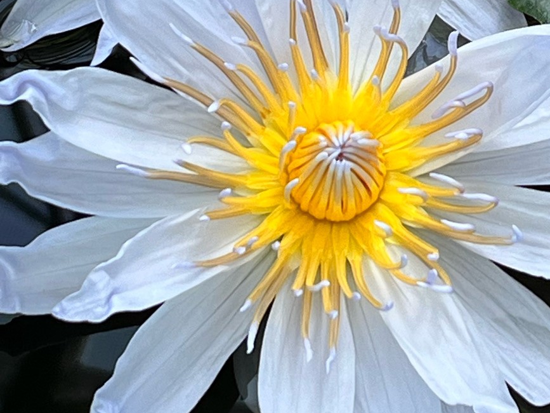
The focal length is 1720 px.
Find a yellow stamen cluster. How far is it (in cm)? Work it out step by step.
Pixel: (333, 164)
Edges: (232, 12), (443, 289)
Size in pixels = sqrt((443 - 232)^2 + (289 - 12)^2) = 348 px
Real size: about 6.9 cm
Depth = focal length * real size / size in pixels = 1720 * 6.9 / 348 = 34.1 cm
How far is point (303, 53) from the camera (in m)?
0.34
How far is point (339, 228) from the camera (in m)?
0.34
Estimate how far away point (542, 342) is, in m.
0.34
